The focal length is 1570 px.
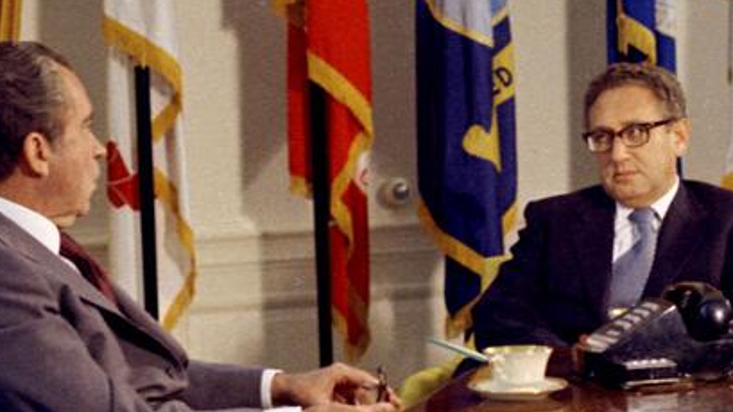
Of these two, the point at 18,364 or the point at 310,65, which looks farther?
the point at 310,65

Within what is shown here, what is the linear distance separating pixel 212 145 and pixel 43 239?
2.23 metres

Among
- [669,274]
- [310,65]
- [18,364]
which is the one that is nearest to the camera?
[18,364]

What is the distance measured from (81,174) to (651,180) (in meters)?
1.31

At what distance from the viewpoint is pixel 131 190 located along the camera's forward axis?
4.28 m

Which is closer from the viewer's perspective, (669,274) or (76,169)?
(76,169)

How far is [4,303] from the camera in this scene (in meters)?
2.26

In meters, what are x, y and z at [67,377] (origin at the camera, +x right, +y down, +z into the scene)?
(-0.43, 0.24, 2.24)

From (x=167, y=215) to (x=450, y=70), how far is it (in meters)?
0.89

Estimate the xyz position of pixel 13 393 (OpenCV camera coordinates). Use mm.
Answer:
(-503, 267, 2233)

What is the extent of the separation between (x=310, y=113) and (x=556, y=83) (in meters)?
0.86

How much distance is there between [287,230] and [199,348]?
44 centimetres

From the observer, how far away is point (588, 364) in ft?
7.93

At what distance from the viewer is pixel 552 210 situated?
337cm

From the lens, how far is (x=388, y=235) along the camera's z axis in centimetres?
475

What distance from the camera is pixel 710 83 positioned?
477 centimetres

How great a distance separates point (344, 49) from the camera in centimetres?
431

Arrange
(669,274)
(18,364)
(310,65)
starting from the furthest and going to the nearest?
1. (310,65)
2. (669,274)
3. (18,364)

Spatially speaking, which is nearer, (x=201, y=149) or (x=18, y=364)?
(x=18, y=364)

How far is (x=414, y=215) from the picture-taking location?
476 centimetres

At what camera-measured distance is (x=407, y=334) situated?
15.6 ft

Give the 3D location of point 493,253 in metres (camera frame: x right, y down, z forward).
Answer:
(0.36, 0.13, 4.38)

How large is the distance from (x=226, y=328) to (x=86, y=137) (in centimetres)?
222
